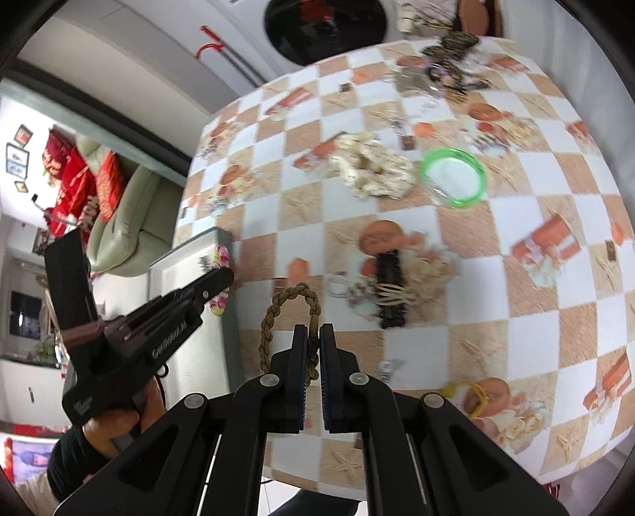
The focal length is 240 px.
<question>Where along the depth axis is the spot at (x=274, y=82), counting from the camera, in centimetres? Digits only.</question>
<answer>42.2</answer>
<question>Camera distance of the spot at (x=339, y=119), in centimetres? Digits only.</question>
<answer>32.1</answer>
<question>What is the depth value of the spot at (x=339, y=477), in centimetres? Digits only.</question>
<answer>20.5</answer>
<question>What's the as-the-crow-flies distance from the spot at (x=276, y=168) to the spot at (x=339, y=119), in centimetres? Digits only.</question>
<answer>12.7</answer>
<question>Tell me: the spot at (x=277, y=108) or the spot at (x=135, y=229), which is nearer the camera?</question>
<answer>spot at (x=277, y=108)</answer>
